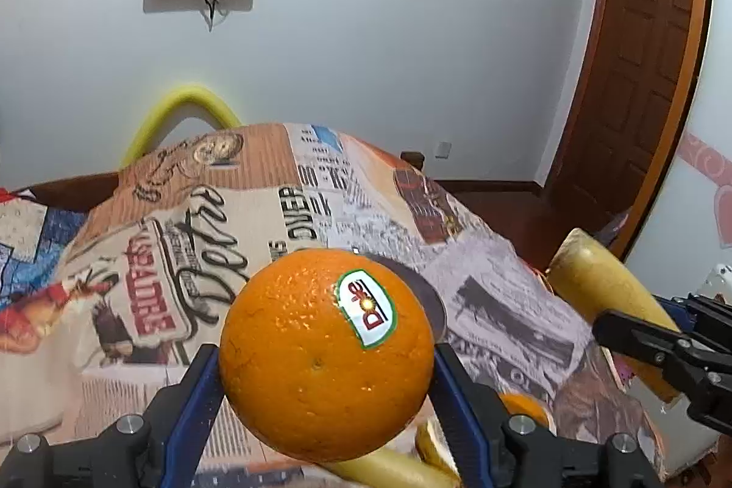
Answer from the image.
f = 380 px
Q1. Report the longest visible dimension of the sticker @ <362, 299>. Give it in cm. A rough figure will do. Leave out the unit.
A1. 2

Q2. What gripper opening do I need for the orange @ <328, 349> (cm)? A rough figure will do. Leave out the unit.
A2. 6

